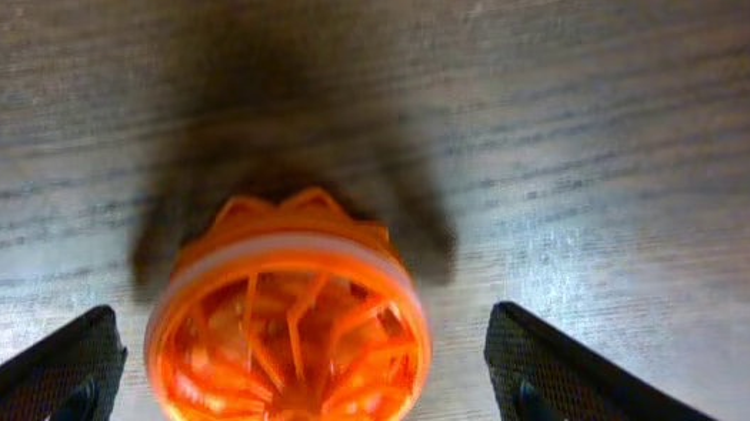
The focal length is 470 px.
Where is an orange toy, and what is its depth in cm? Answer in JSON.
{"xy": [289, 336], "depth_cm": 7.4}
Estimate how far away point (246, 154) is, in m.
0.092
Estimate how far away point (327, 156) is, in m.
0.092
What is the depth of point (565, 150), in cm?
9.4
